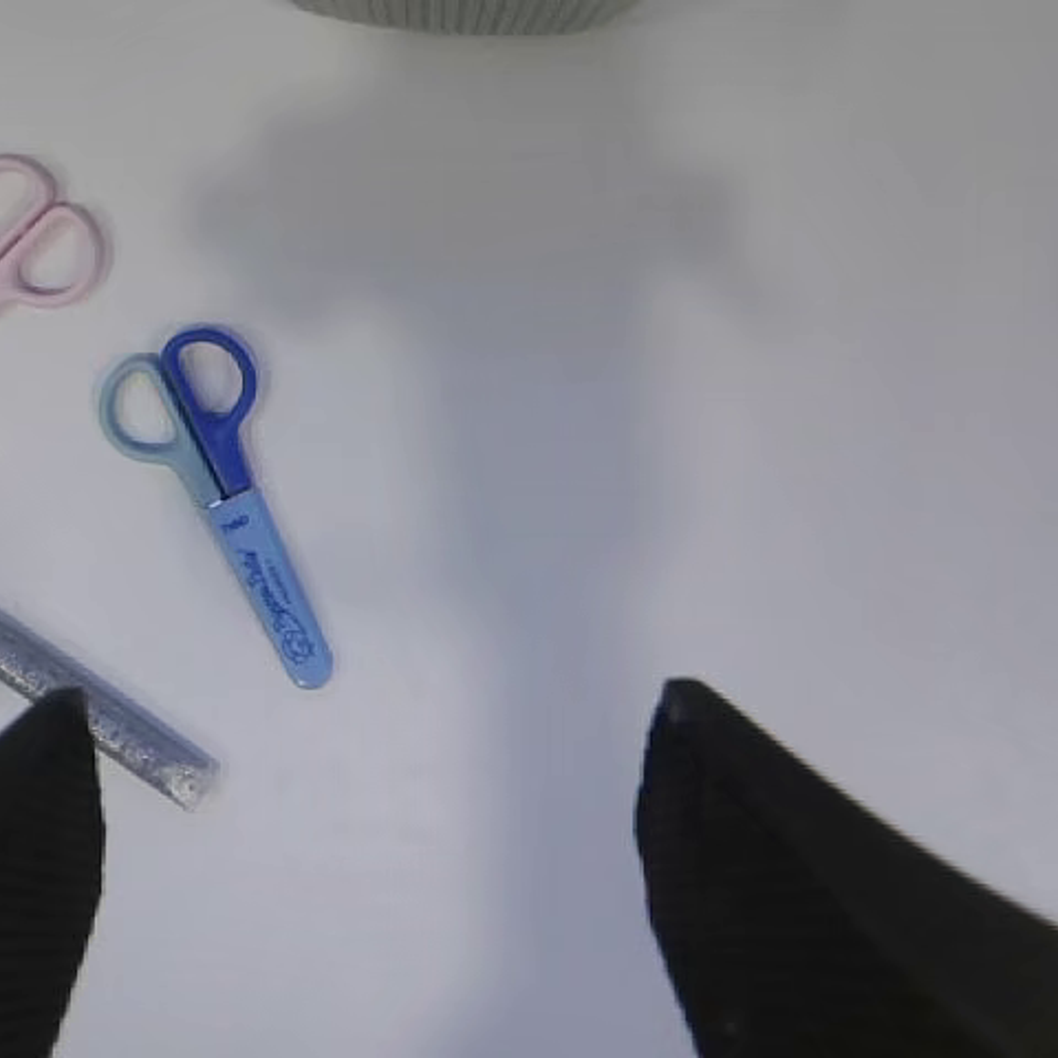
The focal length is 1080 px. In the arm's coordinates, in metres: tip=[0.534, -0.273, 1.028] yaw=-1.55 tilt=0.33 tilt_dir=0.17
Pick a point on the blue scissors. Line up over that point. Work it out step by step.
Blue scissors: pixel (228, 497)
Spot straight below the gripper: (388, 495)
Offset right in the picture ≈ -0.052 m
Offset up in the picture ≈ 0.000 m
Picture right, in the arm's axes = (cos(yaw), sin(yaw)) = (cos(-1.55), sin(-1.55)) = (0.021, -1.000)
Picture up, in the arm's axes = (-sin(yaw), cos(yaw)) = (1.000, 0.021)
Move = offset right × picture right + offset up × picture up = -0.052 × (0.021, -1.000) + 0.000 × (1.000, 0.021) = (-0.001, 0.052) m
Goal = tip + move = (0.534, -0.273) + (-0.001, 0.052) = (0.533, -0.221) m
Length of the move = √((-0.001)² + 0.052²) = 0.052 m
Already lined up (within 0.02 m)? 0.052 ≥ 0.02, so no
